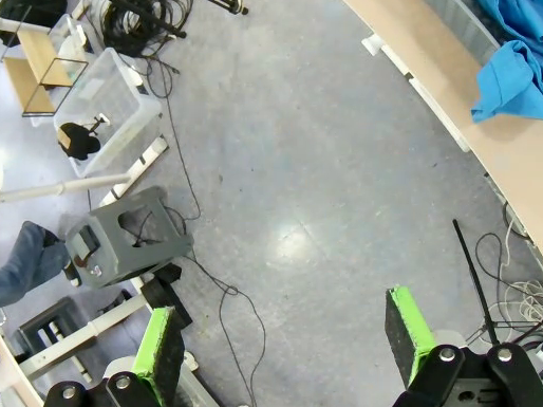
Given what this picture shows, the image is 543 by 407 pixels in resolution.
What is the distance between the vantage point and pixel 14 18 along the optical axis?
146.4 centimetres

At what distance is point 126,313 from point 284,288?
0.76 m

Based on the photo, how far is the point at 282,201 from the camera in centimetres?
148.2

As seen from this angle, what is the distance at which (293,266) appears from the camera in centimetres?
151.2

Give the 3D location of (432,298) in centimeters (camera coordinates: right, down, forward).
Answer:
(60.7, 36.6, 133.4)

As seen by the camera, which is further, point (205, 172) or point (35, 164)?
point (35, 164)

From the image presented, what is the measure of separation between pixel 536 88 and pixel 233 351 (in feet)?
5.48

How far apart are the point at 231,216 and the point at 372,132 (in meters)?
0.66

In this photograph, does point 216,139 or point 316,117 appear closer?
point 316,117

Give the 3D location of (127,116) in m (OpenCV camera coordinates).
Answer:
(-0.681, -0.401, 1.681)

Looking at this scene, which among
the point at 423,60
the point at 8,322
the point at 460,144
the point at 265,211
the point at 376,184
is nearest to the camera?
the point at 423,60

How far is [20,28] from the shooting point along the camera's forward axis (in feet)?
4.82

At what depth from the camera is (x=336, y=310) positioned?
4.846 feet

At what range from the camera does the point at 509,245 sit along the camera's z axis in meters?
1.20

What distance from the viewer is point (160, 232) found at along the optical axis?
160.6cm

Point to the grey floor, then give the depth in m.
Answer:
(269, 167), 1.477 m

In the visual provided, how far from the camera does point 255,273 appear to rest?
1579 mm

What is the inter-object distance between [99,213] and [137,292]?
0.64 m
